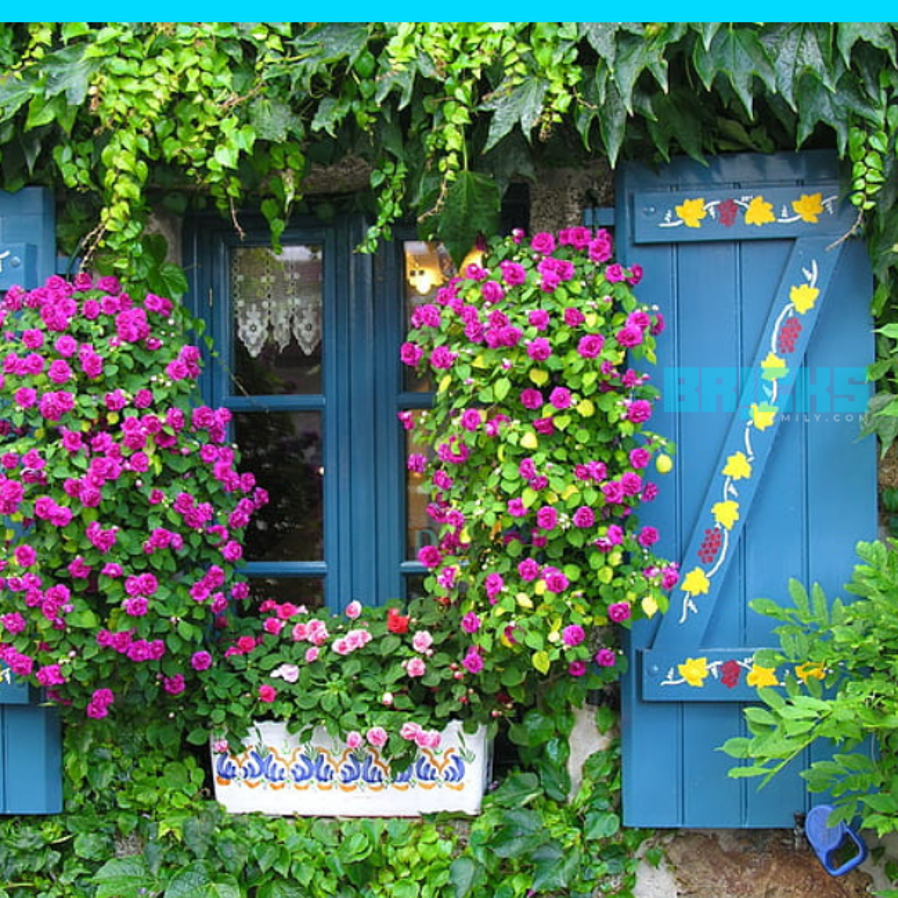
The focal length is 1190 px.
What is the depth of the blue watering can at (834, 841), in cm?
277.5
